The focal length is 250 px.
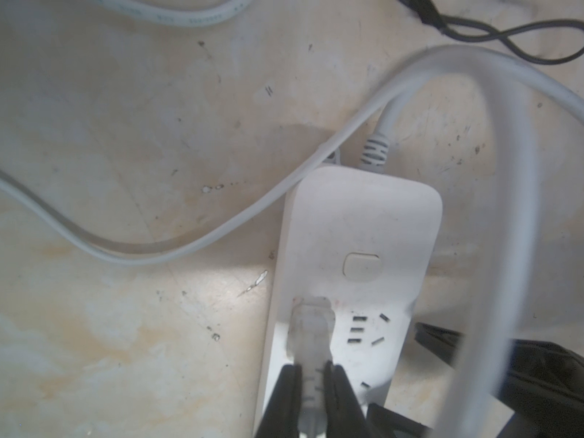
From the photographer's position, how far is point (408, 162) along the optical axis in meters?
0.13

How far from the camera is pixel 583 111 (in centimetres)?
14.0

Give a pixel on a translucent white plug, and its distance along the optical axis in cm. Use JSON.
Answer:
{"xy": [311, 330], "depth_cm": 9.6}

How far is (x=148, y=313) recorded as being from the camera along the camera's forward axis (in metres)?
0.12

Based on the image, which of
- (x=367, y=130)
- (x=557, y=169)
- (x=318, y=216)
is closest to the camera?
(x=318, y=216)

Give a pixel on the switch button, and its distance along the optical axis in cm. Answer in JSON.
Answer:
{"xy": [361, 267], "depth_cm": 10.5}

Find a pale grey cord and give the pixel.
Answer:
(382, 125)

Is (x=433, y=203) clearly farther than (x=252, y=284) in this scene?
No

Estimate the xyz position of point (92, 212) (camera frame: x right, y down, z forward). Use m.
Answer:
(-0.086, -0.002, 0.108)

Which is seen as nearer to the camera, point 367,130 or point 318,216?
point 318,216

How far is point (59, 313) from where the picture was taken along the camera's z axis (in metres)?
0.12

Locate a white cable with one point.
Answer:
[135, 259]

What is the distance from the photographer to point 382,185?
0.325 feet

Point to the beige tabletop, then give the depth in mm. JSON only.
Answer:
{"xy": [98, 133], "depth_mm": 101}

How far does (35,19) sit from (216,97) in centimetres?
6.2

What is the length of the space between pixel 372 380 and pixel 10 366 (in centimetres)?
17.6

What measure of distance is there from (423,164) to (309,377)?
4.45 inches

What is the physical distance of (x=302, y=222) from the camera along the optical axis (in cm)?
9.8

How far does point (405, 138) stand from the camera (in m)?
0.12

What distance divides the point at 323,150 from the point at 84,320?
0.453ft

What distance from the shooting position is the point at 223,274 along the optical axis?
0.417 feet

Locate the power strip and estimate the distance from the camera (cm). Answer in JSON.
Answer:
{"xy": [363, 220], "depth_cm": 10.1}

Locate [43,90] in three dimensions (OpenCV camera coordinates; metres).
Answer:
(-0.092, -0.045, 0.095)
